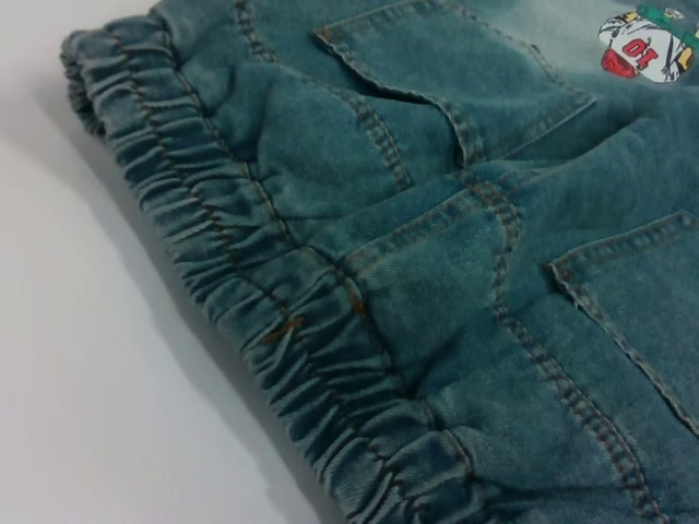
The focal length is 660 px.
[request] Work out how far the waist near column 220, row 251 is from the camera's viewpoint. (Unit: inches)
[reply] 9.7 inches.
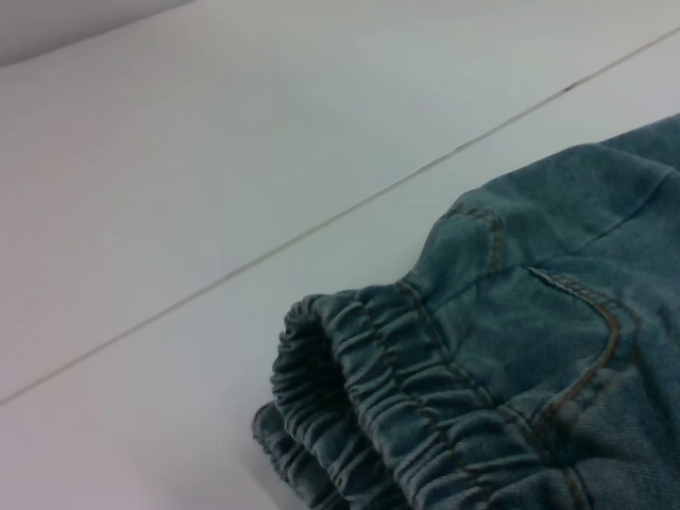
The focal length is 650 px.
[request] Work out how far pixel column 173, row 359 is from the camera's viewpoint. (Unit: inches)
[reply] 11.9 inches.
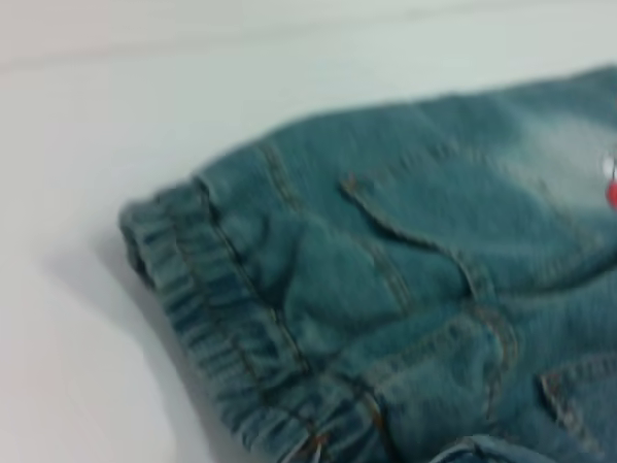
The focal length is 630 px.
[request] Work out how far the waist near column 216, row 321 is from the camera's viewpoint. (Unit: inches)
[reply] 10.4 inches.
